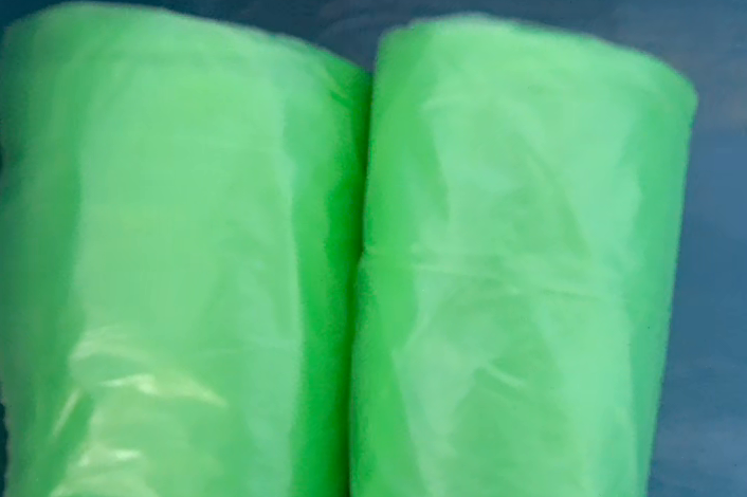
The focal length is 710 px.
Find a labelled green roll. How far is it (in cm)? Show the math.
Pixel: (530, 128)
Opposite edges: (353, 453), (646, 476)
Size in pixels = sqrt((646 - 353)^2 + (476 - 453)^2) = 294 px
Physical size: about 3.4 cm
Distance = focal length * physical size / size in pixels = 710 * 3.4 / 294 = 8.2 cm
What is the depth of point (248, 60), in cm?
7.9
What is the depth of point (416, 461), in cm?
7.8
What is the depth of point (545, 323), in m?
0.076
